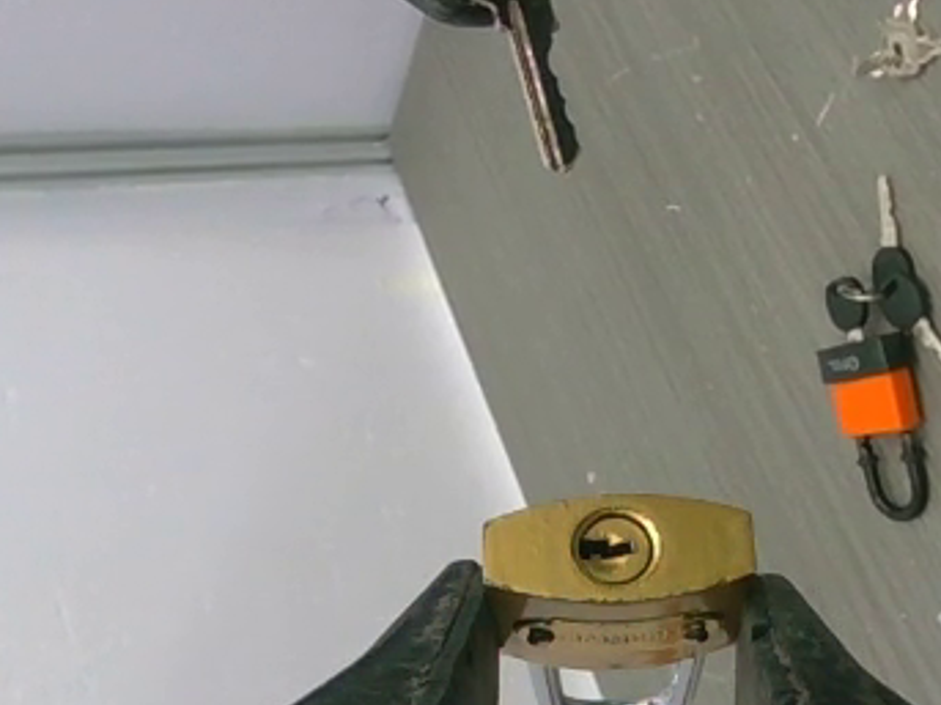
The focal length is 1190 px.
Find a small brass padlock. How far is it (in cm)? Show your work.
Position in the image: (618, 571)
Opposite edges: (495, 608), (742, 608)
Size in pixels = 742 − 495 = 247 px
Real size ≈ 2.7 cm
Distance = focal length × real size ÷ size in pixels = 1190 × 2.7 ÷ 247 = 13.0 cm
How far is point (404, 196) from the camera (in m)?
1.02
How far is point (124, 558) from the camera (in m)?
0.80
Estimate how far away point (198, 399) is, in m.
0.88
